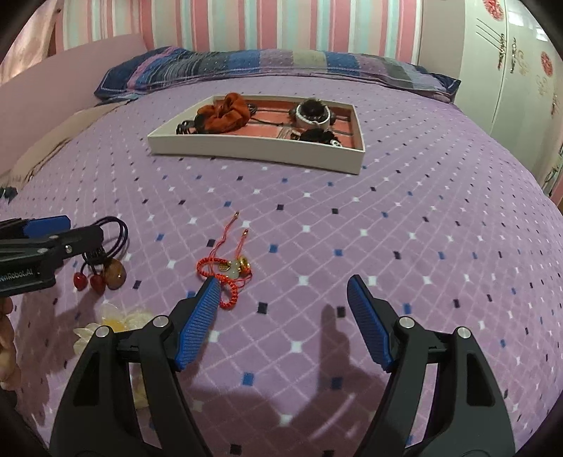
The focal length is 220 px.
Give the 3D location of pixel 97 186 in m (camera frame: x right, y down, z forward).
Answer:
(-0.294, -0.060, 0.253)

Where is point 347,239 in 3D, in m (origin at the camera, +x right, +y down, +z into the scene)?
(0.058, 0.013, 0.183)

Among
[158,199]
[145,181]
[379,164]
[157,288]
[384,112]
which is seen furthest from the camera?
[384,112]

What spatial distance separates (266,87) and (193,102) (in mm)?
260

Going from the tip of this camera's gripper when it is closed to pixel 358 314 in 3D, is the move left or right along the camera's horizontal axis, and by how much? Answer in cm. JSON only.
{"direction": "right", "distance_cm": 3.7}

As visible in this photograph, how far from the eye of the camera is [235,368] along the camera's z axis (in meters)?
0.110

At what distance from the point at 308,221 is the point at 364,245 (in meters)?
0.056

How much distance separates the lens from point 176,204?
0.709ft

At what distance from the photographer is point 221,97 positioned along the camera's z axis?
44.6cm

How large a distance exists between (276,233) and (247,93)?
562 millimetres

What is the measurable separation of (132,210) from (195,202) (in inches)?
3.26

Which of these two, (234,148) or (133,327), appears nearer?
(133,327)

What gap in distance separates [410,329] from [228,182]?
230 mm

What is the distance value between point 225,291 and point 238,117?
0.992ft

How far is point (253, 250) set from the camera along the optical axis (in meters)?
0.175

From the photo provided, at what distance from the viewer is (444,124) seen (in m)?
0.488

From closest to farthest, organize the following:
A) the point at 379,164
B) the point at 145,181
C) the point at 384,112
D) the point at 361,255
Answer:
the point at 361,255 < the point at 145,181 < the point at 379,164 < the point at 384,112

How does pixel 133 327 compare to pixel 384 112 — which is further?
pixel 384 112

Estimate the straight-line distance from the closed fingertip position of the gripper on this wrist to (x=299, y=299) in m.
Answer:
0.025

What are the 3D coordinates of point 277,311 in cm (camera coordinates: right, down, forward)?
(-0.2, 5.9, 13.8)

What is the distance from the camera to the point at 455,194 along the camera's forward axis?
23.8 cm

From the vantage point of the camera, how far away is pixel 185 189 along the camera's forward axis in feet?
0.773

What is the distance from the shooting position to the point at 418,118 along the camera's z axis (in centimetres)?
47.7

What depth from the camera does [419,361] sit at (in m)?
0.049

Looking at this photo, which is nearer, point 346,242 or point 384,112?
point 346,242

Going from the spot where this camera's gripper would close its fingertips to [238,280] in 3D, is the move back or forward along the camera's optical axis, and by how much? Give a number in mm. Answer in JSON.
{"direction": "forward", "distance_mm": 24}

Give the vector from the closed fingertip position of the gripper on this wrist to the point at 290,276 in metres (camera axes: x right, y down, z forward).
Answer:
(0.006, 0.003, 0.029)
